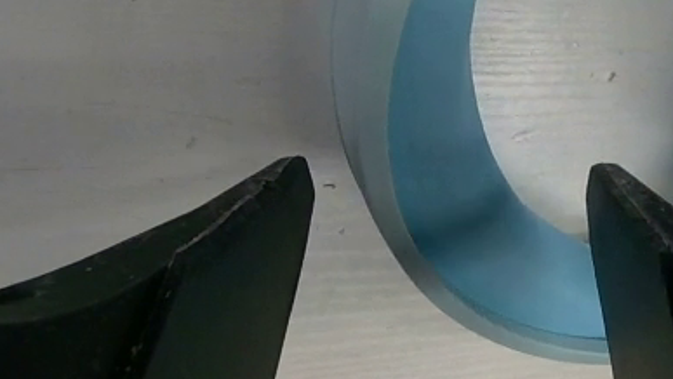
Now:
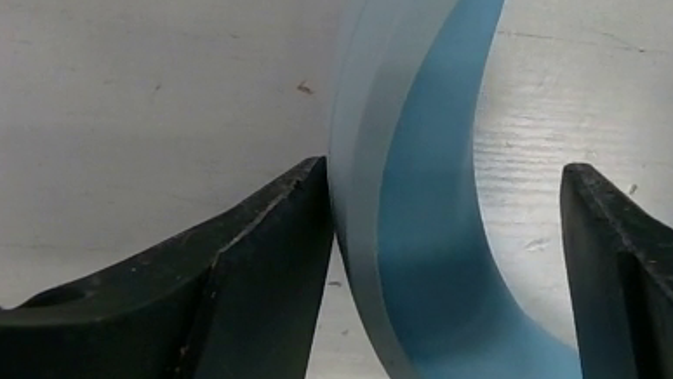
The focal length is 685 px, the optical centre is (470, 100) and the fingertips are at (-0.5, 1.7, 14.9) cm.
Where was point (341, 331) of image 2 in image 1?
[338, 230]
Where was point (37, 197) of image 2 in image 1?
[14, 119]
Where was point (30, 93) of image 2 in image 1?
out of view
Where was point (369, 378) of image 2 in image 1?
[369, 272]
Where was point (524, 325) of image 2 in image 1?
[522, 215]
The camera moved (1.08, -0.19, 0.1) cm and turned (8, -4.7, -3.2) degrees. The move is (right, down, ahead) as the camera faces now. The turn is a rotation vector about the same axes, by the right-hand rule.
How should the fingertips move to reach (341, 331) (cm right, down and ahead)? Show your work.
Match in image 1: (338, 230)
Lens distortion: small
Corrected for the turn = (338, 230) rotated by (-8, 4.7, 3.2) degrees = (382, 324)
Parallax in x = 382 - 341 = 41 px
Pixels from centre = 382 - 470 = -88 px
Depth = (focal length * move right - pixels from centre * move ahead) / parallax = (685 * 1.08 - (-88) * 0.1) / 41 = (739.8 - (-8.8)) / 41 = 748.6 / 41 = 18.3 cm
Right of the camera = (x - centre x) * depth / focal length = (341 - 470) * 18.3 / 685 = -3.4 cm
Down from the camera = (y - centre y) * depth / focal length = (331 - 100) * 18.3 / 685 = 6.2 cm
From the fingertips = (right, down, depth) - fingertips = (-3.4, 6.2, 18.3) - (-0.5, 1.7, 14.9) = (-2.9, 4.5, 3.4) cm
Between the fingers? no
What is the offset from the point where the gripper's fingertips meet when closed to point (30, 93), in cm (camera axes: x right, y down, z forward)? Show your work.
Match in image 1: out of view, so can't triangulate
Depth by eye ≈ 14.8 cm
Right of the camera = (x - centre x) * depth / focal length = (30 - 470) * 14.8 / 685 = -9.5 cm
Down from the camera = (y - centre y) * depth / focal length = (93 - 100) * 14.8 / 685 = -0.2 cm
From the fingertips = (right, down, depth) - fingertips = (-9.5, -0.2, 14.8) - (-0.5, 1.7, 14.9) = (-9.0, -1.9, -0.1) cm
Between the fingers? no
